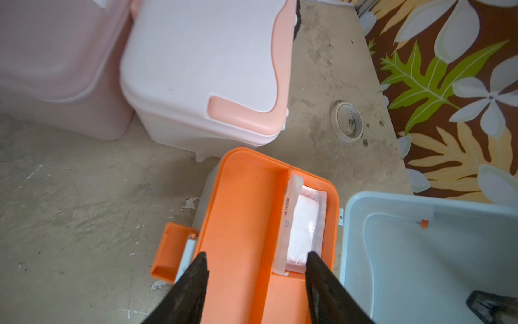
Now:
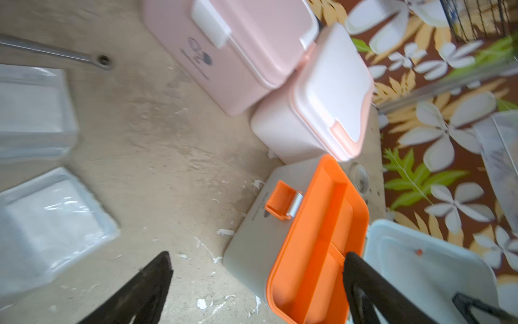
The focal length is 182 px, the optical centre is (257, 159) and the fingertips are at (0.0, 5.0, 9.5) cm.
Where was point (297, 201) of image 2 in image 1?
[187, 251]
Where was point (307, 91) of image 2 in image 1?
[128, 81]
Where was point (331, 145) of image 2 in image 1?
[230, 132]
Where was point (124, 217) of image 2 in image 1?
out of view
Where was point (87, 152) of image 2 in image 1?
out of view
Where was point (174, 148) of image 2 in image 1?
[44, 223]
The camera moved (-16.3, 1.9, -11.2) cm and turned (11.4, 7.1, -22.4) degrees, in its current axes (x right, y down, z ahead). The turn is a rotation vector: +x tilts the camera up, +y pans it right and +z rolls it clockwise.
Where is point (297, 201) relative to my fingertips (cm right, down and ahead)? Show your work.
In image 1: (187, 251)
Lens distortion: small
Corrected for the turn = (187, 251) rotated by (-11.4, -7.1, 22.4) degrees = (105, 263)
Disparity in x = 105 - 297 = -192 px
Pixels from centre = 105 - 257 = -152 px
Depth = (focal length × move right - pixels from centre × move ahead) / disparity = (182 × (-16.3) - (-152) × (-11.2)) / (-192) = (-2966.6 - 1702.4) / (-192) = -4669 / (-192) = 24.3 cm
Right of the camera ≈ 5.3 cm
Down from the camera ≈ 5.2 cm
From the fingertips = (right, down, depth) - fingertips = (5.3, 5.2, 24.3) - (0.0, 5.0, 9.5) = (5.3, 0.2, 14.8) cm
Between the fingers? no
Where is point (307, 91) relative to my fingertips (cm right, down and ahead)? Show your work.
In image 1: (128, 81)
Lens distortion: small
Corrected for the turn = (128, 81) rotated by (-11.4, -7.1, 22.4) degrees = (139, 69)
Disparity in x = 139 - 307 = -168 px
Pixels from centre = 139 - 257 = -118 px
Depth = (focal length × move right - pixels from centre × move ahead) / disparity = (182 × (-16.3) - (-118) × (-11.2)) / (-168) = (-2966.6 - 1321.6) / (-168) = -4288.2 / (-168) = 25.5 cm
Right of the camera ≈ 7.0 cm
Down from the camera ≈ -9.0 cm
From the fingertips = (right, down, depth) - fingertips = (7.0, -9.0, 25.5) - (0.0, 5.0, 9.5) = (7.0, -14.0, 16.0) cm
Between the fingers? no
